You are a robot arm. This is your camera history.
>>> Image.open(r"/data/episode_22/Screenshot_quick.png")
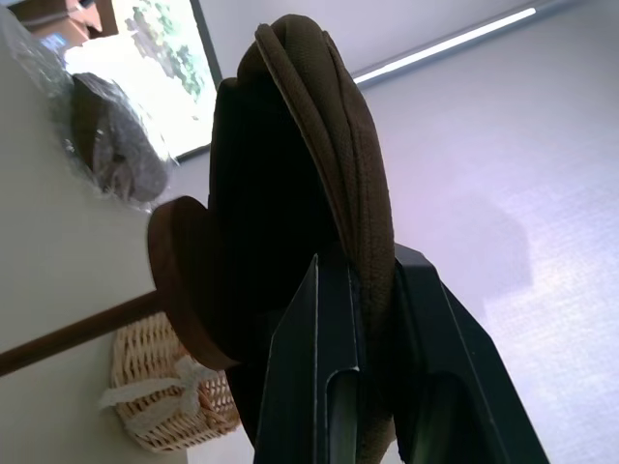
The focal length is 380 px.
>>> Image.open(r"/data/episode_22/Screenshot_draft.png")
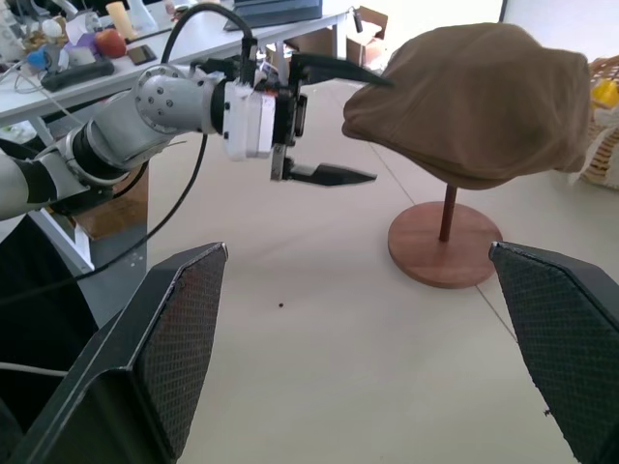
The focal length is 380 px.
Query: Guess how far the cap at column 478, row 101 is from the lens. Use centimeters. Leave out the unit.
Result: 32.7
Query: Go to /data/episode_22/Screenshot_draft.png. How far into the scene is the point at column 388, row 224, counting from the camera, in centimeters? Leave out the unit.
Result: 52.3
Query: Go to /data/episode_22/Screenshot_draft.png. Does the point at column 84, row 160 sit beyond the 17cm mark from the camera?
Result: yes
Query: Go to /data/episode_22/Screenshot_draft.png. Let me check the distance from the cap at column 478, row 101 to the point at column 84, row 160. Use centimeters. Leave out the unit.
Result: 37.5
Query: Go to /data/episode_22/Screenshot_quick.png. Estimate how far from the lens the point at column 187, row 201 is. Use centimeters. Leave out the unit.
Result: 15.7
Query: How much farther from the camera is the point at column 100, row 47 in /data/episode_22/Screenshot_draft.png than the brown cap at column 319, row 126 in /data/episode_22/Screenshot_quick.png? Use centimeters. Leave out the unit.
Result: 114.9
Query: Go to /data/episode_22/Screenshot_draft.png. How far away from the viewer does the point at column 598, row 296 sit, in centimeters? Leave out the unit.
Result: 6.7
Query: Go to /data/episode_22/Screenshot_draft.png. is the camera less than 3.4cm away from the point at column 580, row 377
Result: no
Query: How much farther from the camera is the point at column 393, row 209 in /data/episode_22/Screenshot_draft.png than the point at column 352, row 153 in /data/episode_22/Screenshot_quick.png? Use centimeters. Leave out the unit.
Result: 46.2
